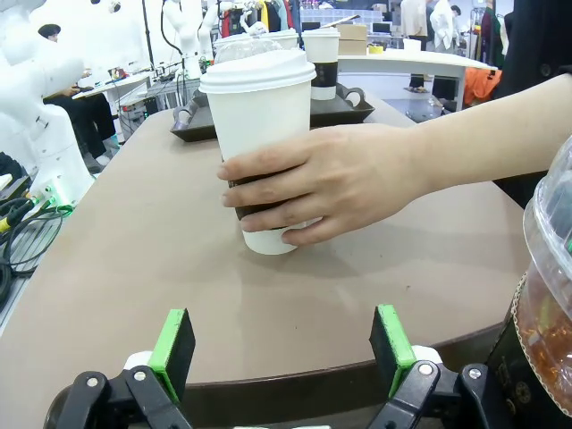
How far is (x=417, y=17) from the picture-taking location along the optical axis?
4.036 meters

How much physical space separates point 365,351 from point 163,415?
0.164m

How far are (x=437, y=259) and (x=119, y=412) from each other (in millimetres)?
272

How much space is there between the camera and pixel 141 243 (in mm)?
326

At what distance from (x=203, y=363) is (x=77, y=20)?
2.906 m

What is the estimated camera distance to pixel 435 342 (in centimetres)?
20.4

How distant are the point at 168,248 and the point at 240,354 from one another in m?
0.152

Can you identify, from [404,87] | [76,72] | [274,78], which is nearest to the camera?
[274,78]

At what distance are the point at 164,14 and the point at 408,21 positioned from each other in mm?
3920

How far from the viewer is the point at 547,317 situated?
0.068 meters

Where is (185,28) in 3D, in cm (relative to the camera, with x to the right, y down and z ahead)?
(-74.1, -142.3, 198.7)

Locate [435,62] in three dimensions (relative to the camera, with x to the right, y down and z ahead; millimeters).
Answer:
(930, -1009, 1709)

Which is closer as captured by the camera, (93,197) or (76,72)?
(93,197)

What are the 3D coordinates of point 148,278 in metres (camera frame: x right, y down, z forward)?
(-0.129, 0.051, 0.280)

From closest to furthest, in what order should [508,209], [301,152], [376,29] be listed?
[301,152], [508,209], [376,29]

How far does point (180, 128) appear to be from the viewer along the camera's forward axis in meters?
0.588

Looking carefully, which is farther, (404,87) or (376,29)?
(376,29)

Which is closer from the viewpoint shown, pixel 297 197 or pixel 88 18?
pixel 297 197

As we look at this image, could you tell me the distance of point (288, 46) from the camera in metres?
0.640

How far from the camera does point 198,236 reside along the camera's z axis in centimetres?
32.9

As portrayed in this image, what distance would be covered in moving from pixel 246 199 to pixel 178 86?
2320 mm

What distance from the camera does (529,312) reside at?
3.03 inches

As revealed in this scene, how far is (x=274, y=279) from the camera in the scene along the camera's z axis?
0.272 m
